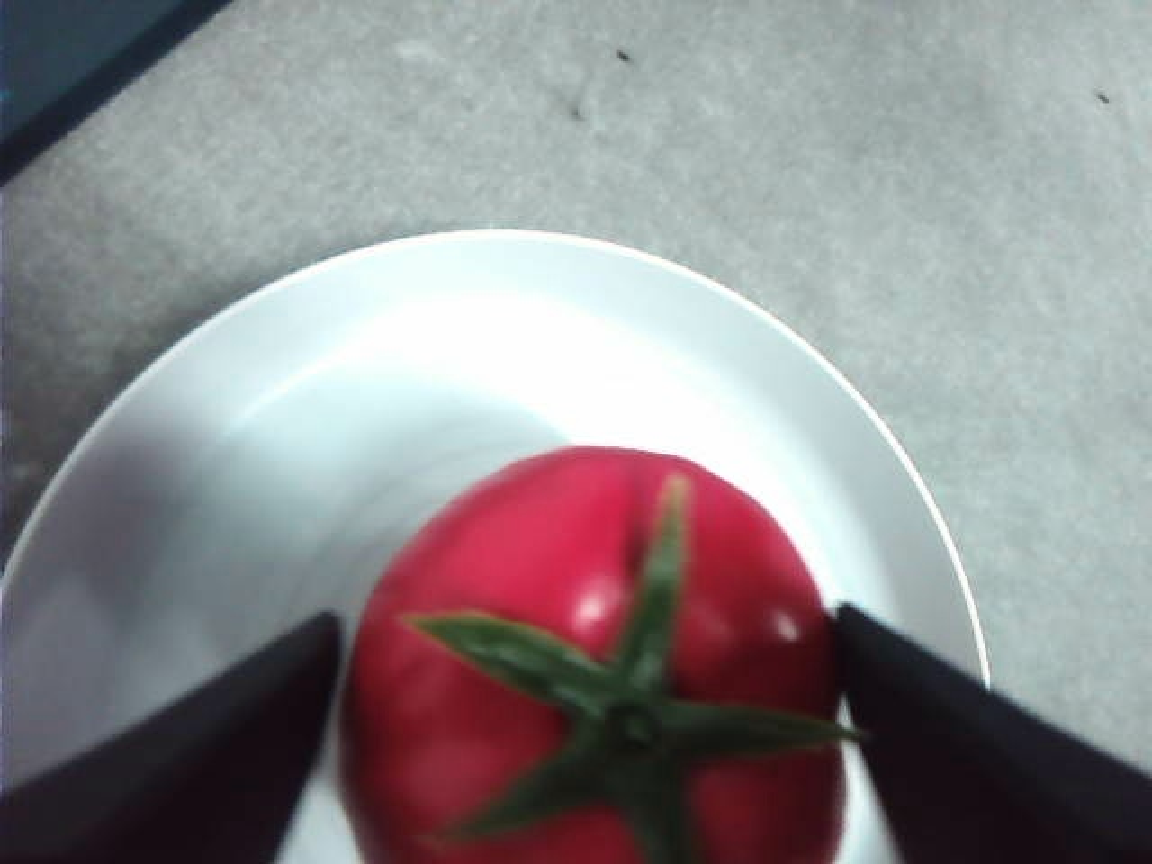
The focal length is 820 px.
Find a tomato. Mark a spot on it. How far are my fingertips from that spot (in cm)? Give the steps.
Where the fingertips would meet: at (596, 629), depth ≈ 12.3 cm
Tomato: at (569, 756), depth ≈ 9.0 cm
Ahead = object depth − fingertip depth = 9.0 − 12.3 = -3.3 cm
Right of the fingertips ≈ -0.3 cm
Down from the fingertips ≈ 0.6 cm
Straight-line distance = √(ahead² + right² + down²) = √((-3.3)² + (-0.3)² + 0.6²) = 3.4 cm
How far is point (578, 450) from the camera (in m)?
0.12
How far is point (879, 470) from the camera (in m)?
0.19
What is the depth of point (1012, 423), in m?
0.22
